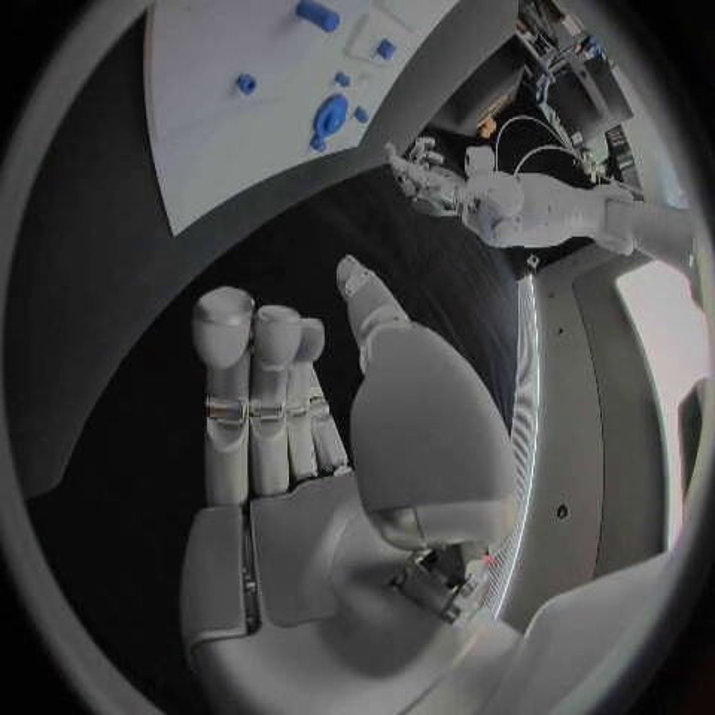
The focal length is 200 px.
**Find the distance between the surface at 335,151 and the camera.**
307 mm

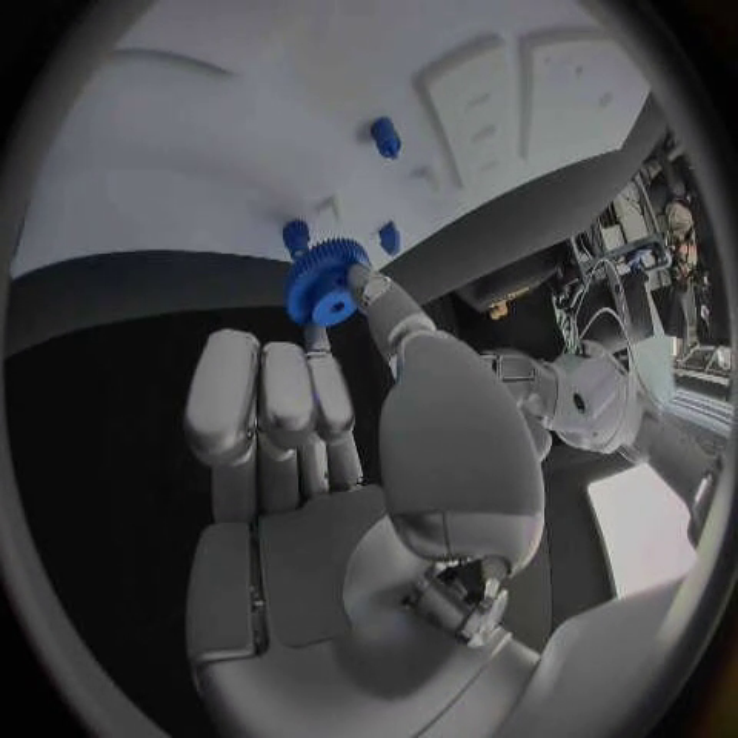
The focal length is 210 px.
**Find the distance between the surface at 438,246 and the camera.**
285 mm

